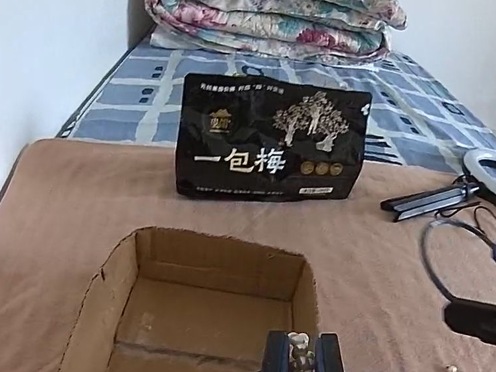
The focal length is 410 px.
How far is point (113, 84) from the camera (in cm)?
77.3
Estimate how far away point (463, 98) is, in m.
1.762
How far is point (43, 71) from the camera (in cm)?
49.9
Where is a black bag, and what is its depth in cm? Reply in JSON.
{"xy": [255, 139], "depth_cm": 47.3}
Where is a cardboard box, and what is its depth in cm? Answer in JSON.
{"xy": [178, 314], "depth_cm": 35.1}
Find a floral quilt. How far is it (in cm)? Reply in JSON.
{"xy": [277, 2], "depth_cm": 98.2}
